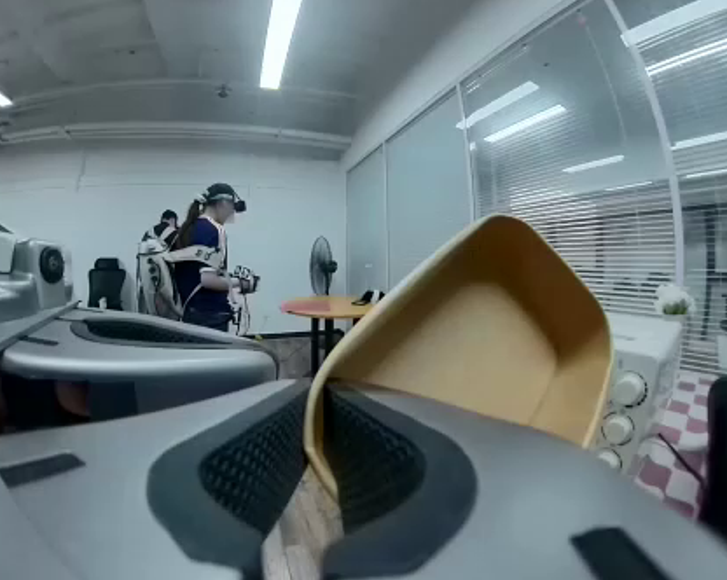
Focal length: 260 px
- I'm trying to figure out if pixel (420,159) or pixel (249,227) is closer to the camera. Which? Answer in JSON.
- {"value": "pixel (420,159)"}
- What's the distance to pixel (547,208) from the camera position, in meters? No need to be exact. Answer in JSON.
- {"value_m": 1.2}
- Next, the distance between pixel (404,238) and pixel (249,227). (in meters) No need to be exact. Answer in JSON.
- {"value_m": 2.0}
